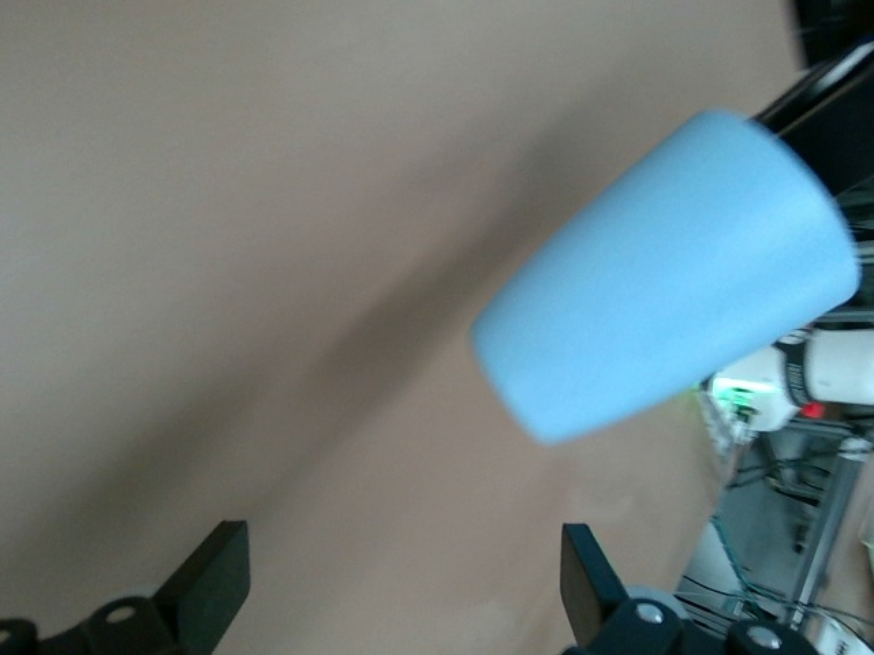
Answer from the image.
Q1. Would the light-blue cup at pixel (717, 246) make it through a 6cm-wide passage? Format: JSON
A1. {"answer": false}

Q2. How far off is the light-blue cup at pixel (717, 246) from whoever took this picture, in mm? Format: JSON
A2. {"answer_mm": 237}

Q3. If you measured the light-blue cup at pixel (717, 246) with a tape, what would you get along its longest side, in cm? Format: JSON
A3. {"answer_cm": 17.6}

